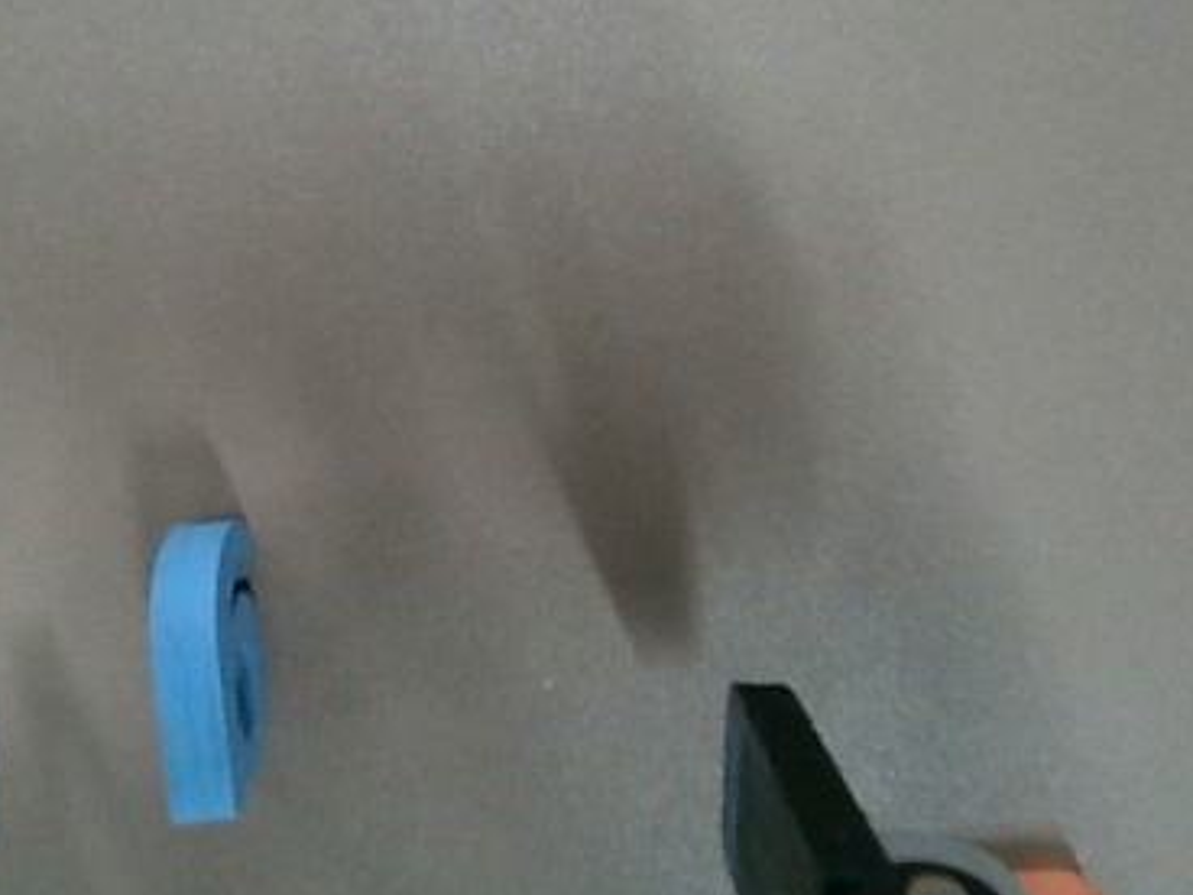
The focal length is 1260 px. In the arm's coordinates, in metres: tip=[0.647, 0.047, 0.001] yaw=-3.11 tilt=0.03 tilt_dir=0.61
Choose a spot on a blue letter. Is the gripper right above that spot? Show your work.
Blue letter: pixel (205, 666)
Where the gripper would land: (362, 727)
Error right in the image ~ -0.015 m
Error up in the image ~ 0.018 m
Image right, in the arm's axes = (cos(yaw), sin(yaw)) = (cos(-3.11), sin(-3.11)) = (-1.000, -0.032)
Image up, in the arm's axes = (-sin(yaw), cos(yaw)) = (0.032, -1.000)
Move = error right * image right + error up * image up = -0.015 * (-1.000, -0.032) + 0.018 * (0.032, -1.000) = (0.016, -0.018) m
Target = tip + move = (0.647, 0.047) + (0.016, -0.018) = (0.663, 0.029) m
Distance to move = sqrt(0.016**2 + (-0.018)**2) = 0.024 m
Lined up (within 0.02 m)? 0.024 >= 0.02, so no
